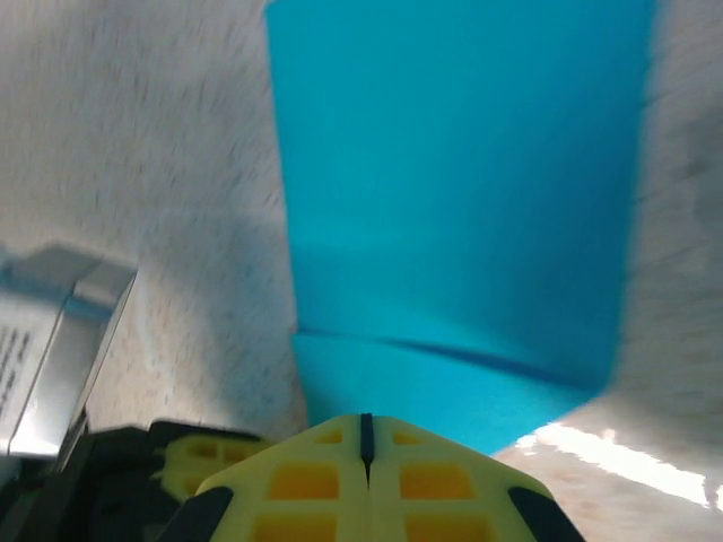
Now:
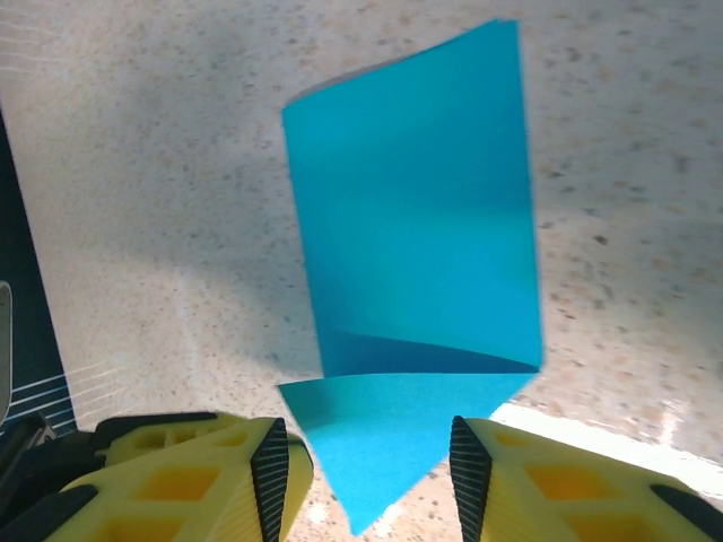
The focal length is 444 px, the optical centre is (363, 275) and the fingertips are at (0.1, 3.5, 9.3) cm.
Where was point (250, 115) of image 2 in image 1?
[220, 7]
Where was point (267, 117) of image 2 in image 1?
[242, 9]
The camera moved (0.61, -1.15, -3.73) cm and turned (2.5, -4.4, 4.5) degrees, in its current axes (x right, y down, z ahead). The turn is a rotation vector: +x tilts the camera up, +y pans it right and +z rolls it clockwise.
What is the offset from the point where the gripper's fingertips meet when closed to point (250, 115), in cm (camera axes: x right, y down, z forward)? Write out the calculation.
Same point in image 1: (220, 7)
Lens distortion: small
Corrected for the turn = (220, 7) rotated by (-2.5, 4.4, -4.5) degrees = (241, 48)
Parallax in y = 48 - 115 = -67 px
Pixels from centre = 48 - 275 = -227 px
Depth = (focal length * move down - pixels from centre * move ahead) / parallax = (444 * (-1.15) - (-227) * (-3.73)) / (-67) = (-510.6 - 846.71) / (-67) = -1357.31 / (-67) = 20.3 cm
Right of the camera = (x - centre x) * depth / focal length = (250 - 363) * 20.3 / 444 = -5.2 cm
Down from the camera = (y - centre y) * depth / focal length = (115 - 275) * 20.3 / 444 = -7.3 cm
From the fingertips = (right, down, depth) - fingertips = (-5.2, -7.3, 20.3) - (0.1, 3.5, 9.3) = (-5.3, -10.8, 11.0) cm
Is that point where the fingertips would close? no
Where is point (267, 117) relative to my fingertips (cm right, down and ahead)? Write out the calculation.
Same point in image 1: (242, 9)
Lens distortion: small
Corrected for the turn = (242, 9) rotated by (-2.5, 4.4, -4.5) degrees = (262, 48)
Parallax in y = 48 - 117 = -69 px
Pixels from centre = 48 - 275 = -227 px
Depth = (focal length * move down - pixels from centre * move ahead) / parallax = (444 * (-1.15) - (-227) * (-3.73)) / (-69) = (-510.6 - 846.71) / (-69) = -1357.31 / (-69) = 19.7 cm
Right of the camera = (x - centre x) * depth / focal length = (267 - 363) * 19.7 / 444 = -4.3 cm
Down from the camera = (y - centre y) * depth / focal length = (117 - 275) * 19.7 / 444 = -7.0 cm
From the fingertips = (right, down, depth) - fingertips = (-4.3, -7.0, 19.7) - (0.1, 3.5, 9.3) = (-4.4, -10.5, 10.4) cm
Is that point where the fingertips would close? no
